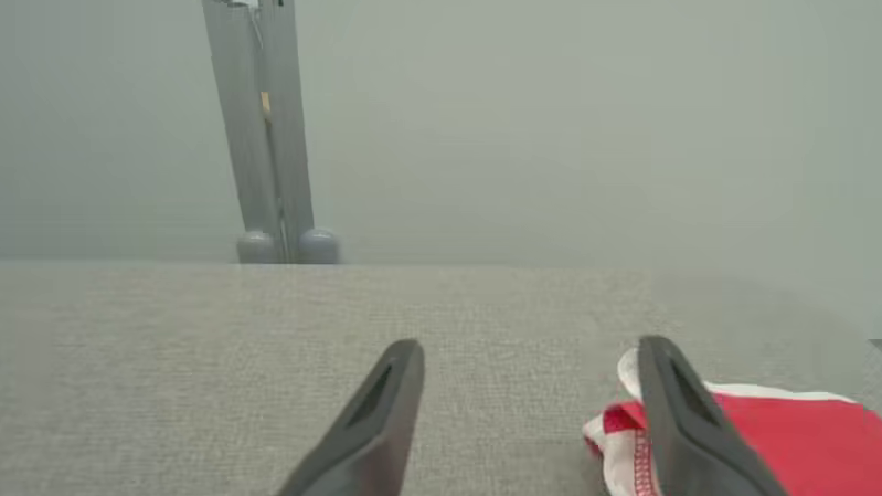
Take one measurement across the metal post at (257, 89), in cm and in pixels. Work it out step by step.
Real span ≈ 7.7 cm
Edge pixels: (219, 95), (300, 83)
Apparent span = √((300 - 219)² + (95 - 83)²) = 82 px
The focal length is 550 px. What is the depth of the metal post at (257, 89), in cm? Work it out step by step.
Depth = focal length × real span / apparent span = 550 × 7.7 / 82 = 51.6 cm
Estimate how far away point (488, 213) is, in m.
0.640
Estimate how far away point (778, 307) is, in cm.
40.5
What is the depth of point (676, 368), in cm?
9.7
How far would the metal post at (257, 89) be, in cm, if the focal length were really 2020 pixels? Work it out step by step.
Depth = focal length × real span / apparent span = 2020 × 7.7 / 82 = 189.7 cm
